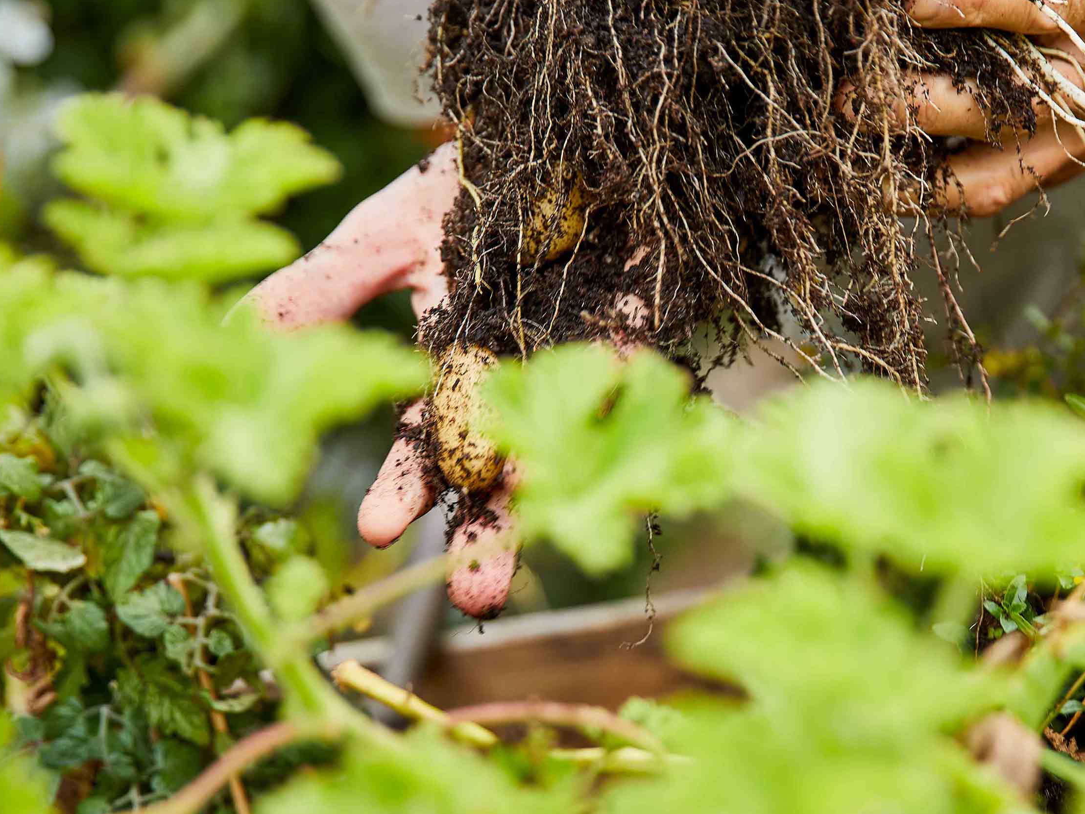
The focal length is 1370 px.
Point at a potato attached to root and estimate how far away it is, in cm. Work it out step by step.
Position in the image: (463, 419)
Edges: (456, 345), (470, 490)
Apparent span = √((470 − 456)² + (490 − 345)²) = 146 px
True span ≈ 5.2 cm
Depth = focal length × true span ÷ apparent span = 1370 × 5.2 ÷ 146 = 48.8 cm
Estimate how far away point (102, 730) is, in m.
0.46
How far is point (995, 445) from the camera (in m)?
0.23
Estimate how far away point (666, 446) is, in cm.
25.0
